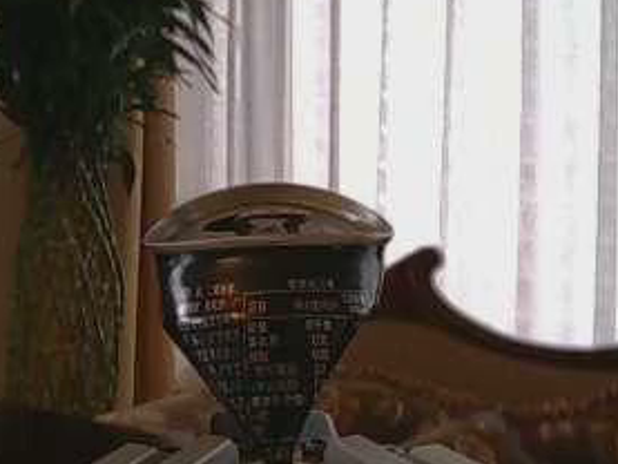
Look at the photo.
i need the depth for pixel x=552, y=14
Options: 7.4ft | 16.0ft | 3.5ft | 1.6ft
7.4ft

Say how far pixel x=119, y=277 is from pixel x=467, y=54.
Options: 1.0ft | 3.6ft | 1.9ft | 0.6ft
3.6ft

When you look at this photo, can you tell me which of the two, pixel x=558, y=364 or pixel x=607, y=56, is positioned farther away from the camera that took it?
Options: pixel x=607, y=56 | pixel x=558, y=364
pixel x=607, y=56

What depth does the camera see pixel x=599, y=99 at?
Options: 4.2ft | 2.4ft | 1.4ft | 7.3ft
7.3ft

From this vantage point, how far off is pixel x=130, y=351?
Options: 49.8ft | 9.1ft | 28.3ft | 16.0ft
9.1ft

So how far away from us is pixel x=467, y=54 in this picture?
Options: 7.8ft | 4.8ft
7.8ft

